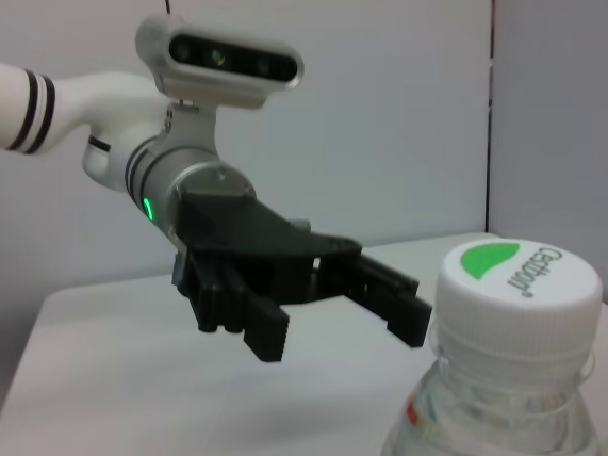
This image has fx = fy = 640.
- camera range to the point at (447, 242): 88.7 cm
- camera range to the point at (411, 356): 60.7 cm
- camera range to the point at (598, 141): 67.3 cm
- camera range to the point at (313, 72): 80.2 cm
- camera range to the point at (237, 303): 28.8 cm
- camera range to the point at (370, 405): 53.7 cm
- depth at the point at (117, 299): 77.1 cm
- range the point at (237, 303) to the point at (117, 299): 52.2 cm
